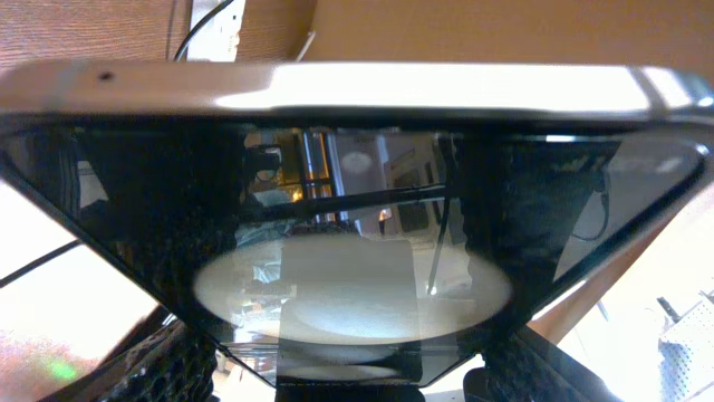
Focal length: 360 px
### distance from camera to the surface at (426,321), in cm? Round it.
Close to 8 centimetres.

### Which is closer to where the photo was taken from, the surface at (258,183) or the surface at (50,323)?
The closer one is the surface at (258,183).

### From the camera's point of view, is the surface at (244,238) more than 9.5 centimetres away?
no

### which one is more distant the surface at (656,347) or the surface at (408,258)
The surface at (656,347), I'd say.

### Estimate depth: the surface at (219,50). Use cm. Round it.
The depth is 36 centimetres.

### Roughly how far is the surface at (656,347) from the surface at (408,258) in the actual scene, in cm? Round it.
About 264 centimetres, straight-line.

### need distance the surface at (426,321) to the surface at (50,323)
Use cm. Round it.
Somewhere around 38 centimetres.

